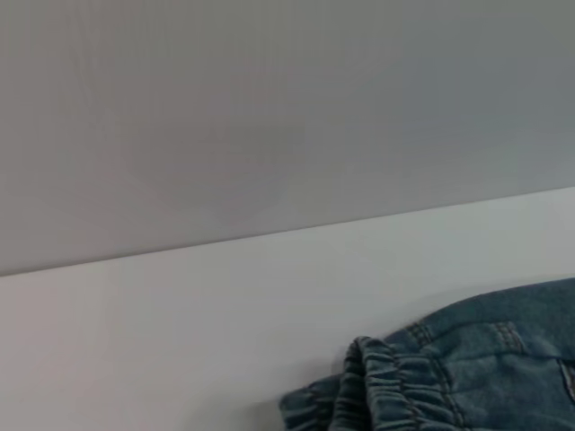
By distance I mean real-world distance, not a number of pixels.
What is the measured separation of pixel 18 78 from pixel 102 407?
0.173 meters

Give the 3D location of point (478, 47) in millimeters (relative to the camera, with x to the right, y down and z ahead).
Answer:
(110, -97, 310)

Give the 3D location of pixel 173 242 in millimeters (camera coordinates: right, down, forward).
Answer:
(-73, 16, 372)

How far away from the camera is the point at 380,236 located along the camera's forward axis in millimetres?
387

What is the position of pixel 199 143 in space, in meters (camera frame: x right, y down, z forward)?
(-0.046, -0.044, 0.311)

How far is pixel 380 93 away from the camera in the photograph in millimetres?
316

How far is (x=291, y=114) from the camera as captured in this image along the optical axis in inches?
12.27

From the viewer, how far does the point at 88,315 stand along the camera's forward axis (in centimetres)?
33.6

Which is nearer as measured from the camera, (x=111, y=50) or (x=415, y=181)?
(x=111, y=50)

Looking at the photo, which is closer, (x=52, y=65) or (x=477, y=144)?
(x=52, y=65)

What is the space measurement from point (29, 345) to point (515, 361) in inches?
10.85

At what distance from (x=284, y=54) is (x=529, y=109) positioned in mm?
177

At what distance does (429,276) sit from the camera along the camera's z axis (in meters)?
0.363

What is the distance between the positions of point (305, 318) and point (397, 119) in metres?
0.134

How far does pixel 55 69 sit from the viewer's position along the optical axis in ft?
0.853

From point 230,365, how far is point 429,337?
0.114 meters

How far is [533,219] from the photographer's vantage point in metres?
0.403

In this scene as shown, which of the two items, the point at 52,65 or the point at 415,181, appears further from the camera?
the point at 415,181

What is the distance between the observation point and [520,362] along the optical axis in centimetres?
30.3

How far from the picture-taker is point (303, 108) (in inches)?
12.22

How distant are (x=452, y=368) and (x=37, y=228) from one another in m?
0.253
